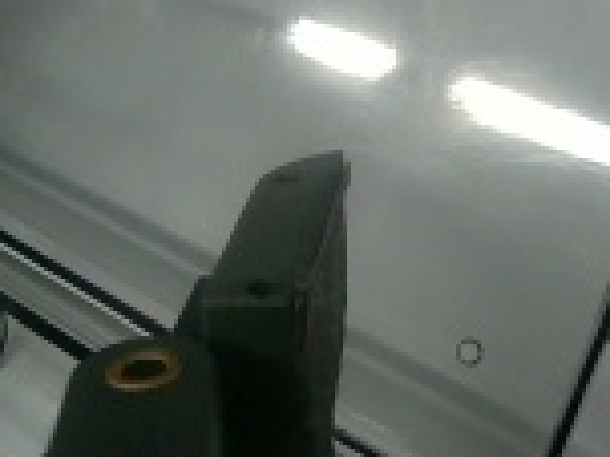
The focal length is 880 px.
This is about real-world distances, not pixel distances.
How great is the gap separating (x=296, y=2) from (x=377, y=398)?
0.091 metres

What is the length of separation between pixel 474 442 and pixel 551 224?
40 millimetres

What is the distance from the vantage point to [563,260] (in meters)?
0.140

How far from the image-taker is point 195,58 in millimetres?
194

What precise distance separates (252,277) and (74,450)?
0.021 m

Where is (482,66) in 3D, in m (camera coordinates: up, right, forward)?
(0.032, 0.035, 0.168)

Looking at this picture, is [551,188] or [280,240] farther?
[551,188]

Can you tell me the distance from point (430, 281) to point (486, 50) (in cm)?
4.9

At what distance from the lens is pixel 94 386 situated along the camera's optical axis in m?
0.071

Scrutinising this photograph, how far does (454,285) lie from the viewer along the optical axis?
15.0 centimetres

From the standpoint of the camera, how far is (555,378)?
0.424ft

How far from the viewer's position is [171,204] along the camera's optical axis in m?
0.186

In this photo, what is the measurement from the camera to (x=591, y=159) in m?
0.150

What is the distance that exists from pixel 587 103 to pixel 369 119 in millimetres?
43

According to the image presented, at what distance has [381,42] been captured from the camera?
18.0 centimetres

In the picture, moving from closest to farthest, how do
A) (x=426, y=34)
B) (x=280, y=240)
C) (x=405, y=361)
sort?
1. (x=280, y=240)
2. (x=405, y=361)
3. (x=426, y=34)

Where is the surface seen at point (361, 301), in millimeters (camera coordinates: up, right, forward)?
(-13, 11, 161)

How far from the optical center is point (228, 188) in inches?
7.22

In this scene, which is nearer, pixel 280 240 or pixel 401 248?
pixel 280 240

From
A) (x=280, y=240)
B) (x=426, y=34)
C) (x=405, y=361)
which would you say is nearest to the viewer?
(x=280, y=240)

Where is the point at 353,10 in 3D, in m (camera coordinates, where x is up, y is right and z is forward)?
(0.047, 0.011, 0.185)

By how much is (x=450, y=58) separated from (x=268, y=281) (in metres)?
0.108
